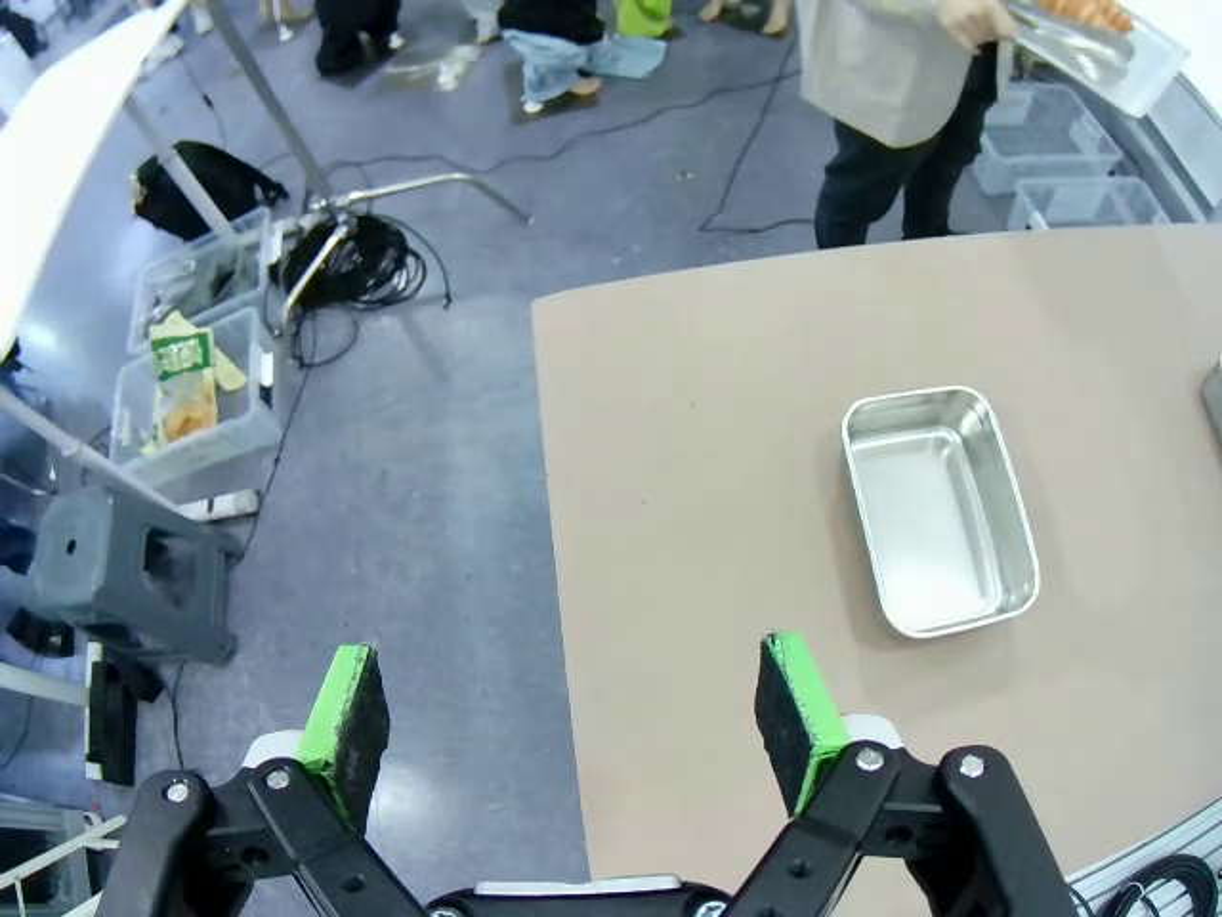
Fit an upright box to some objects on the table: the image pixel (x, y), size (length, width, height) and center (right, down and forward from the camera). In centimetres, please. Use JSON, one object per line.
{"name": "silver metal tray", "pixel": [944, 518], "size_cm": [18.5, 11.8, 4.5], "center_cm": [25.3, 3.7, 49.4]}

